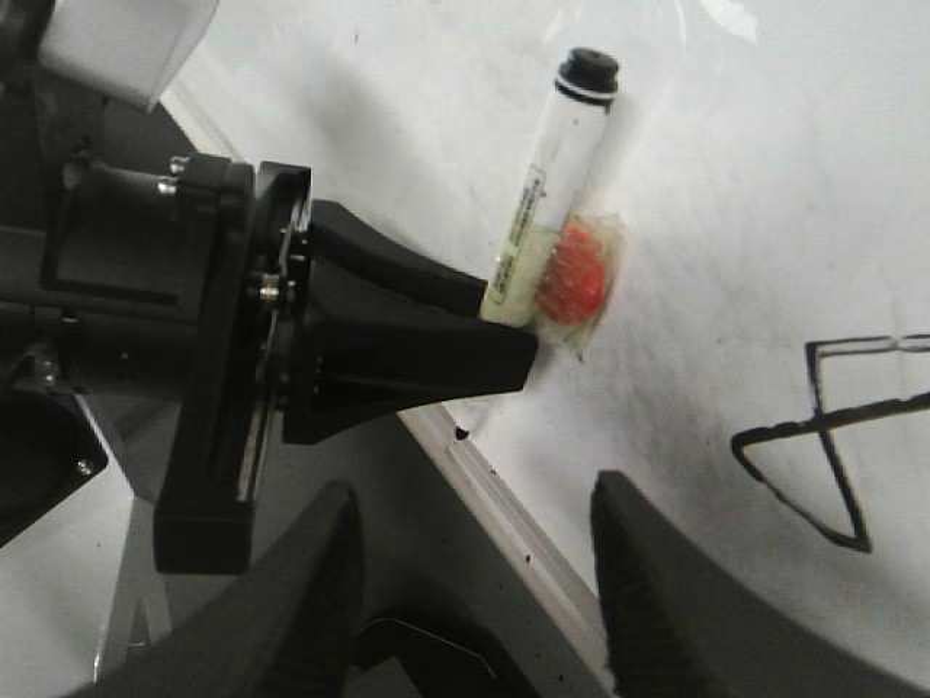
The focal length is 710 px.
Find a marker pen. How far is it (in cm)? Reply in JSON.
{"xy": [583, 95], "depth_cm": 17.8}
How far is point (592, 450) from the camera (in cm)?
22.9
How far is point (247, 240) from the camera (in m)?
0.178
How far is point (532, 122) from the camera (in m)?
0.223
